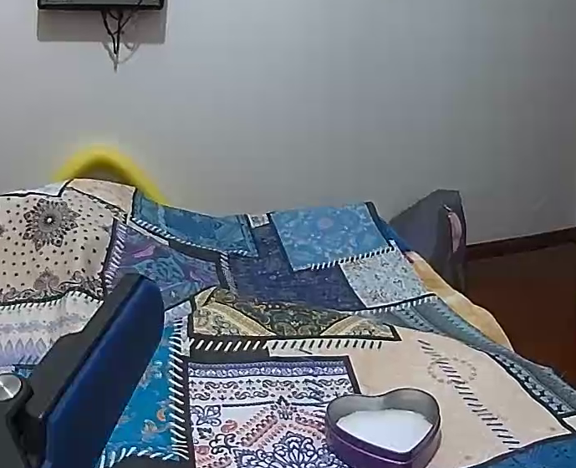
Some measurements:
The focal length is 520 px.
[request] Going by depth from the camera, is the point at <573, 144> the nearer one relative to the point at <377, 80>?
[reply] No
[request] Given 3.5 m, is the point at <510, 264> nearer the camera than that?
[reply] Yes
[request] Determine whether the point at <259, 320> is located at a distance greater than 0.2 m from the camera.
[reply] Yes
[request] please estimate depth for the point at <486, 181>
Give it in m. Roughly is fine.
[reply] 2.0 m
